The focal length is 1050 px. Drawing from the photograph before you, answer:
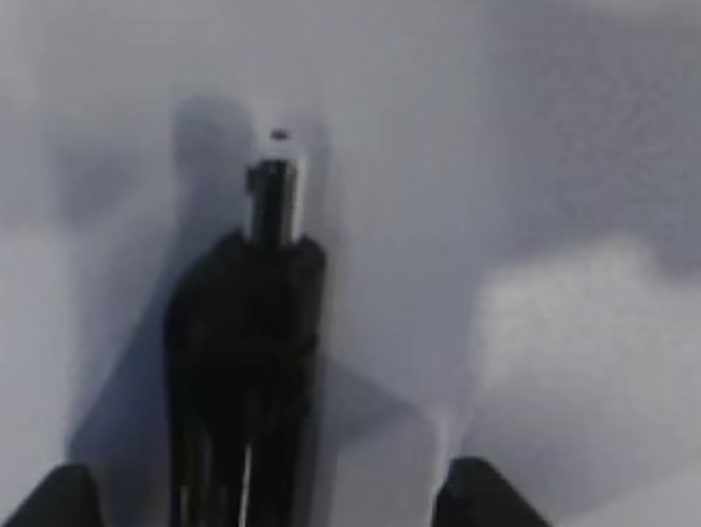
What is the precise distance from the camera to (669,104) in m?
0.106

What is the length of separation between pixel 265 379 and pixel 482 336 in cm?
2.5

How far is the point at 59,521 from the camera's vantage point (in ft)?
0.323

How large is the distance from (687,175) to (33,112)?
2.55 inches

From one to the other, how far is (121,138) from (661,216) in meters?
0.055

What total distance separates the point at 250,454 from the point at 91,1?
4.7cm

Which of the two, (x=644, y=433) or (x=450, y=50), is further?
(x=644, y=433)

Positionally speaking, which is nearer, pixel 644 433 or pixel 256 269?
pixel 256 269

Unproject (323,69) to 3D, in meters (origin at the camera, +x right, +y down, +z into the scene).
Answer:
(-0.003, -0.018, 0.101)

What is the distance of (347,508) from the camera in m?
0.123

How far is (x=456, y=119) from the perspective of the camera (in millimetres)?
104

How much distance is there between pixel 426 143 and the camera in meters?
0.105

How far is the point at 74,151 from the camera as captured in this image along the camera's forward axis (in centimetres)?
10.2

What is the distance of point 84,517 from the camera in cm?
10.2

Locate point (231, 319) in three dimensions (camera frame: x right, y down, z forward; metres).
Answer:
(-0.012, 0.005, 0.101)

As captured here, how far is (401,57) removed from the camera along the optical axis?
0.331 feet

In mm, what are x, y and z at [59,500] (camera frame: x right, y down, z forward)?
(-29, 24, 103)

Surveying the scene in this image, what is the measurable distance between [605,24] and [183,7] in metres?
0.039

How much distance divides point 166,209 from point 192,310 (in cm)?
1.1

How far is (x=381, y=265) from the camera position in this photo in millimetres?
110
